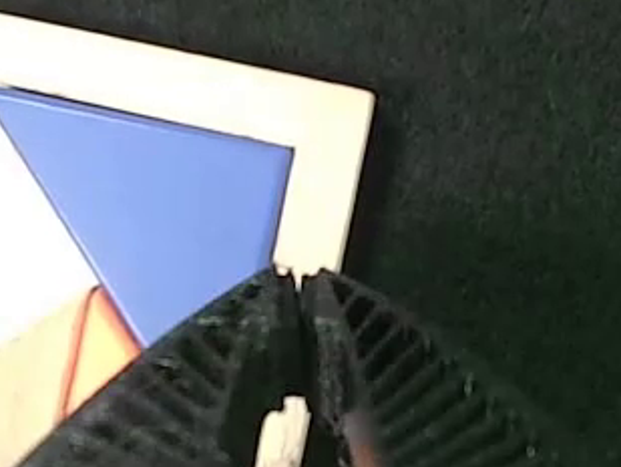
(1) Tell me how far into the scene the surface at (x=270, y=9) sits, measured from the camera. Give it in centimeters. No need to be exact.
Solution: Roughly 14cm.
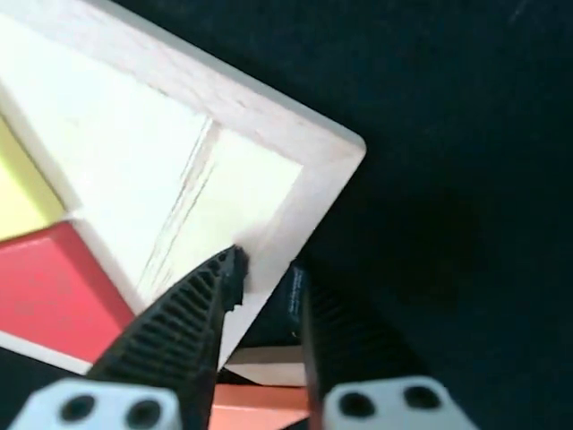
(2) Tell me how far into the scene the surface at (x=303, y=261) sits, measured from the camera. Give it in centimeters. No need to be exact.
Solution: Roughly 12cm.
